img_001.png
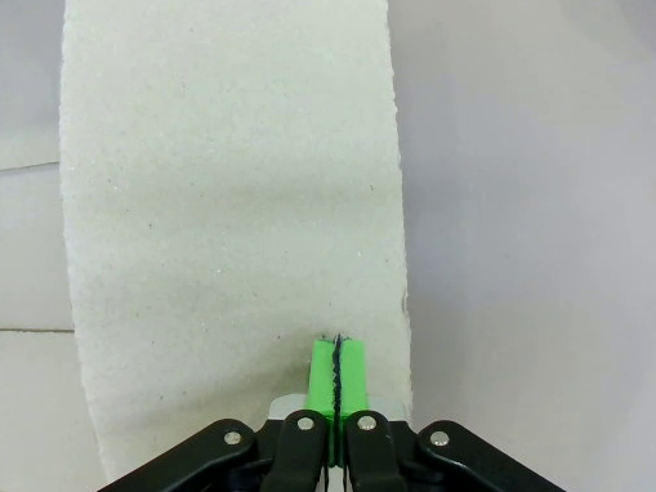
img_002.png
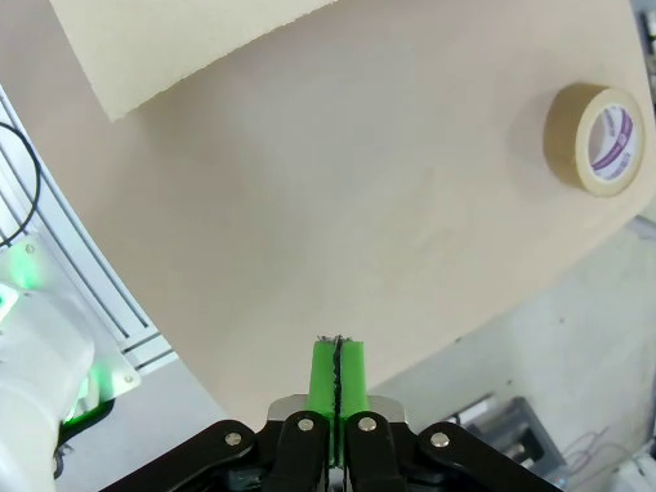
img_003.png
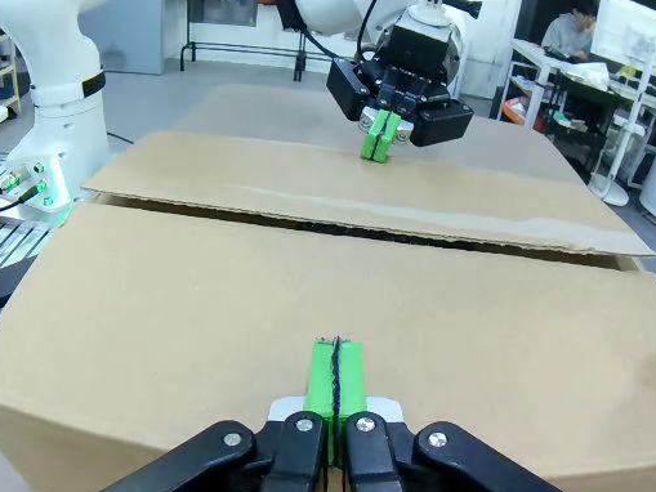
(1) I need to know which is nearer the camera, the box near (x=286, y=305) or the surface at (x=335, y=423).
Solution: The surface at (x=335, y=423)
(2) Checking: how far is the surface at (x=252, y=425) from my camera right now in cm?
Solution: 14.2cm
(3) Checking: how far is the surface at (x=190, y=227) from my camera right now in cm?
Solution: 22.3cm
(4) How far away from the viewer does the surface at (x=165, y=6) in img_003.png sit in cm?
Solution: 321.4cm
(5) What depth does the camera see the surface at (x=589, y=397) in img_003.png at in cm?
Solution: 16.2cm
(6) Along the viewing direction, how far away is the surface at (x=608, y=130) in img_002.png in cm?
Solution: 43.6cm
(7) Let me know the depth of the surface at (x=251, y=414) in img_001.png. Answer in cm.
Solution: 13.7cm
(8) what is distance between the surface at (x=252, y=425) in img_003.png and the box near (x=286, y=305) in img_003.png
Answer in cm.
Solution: 5.7cm
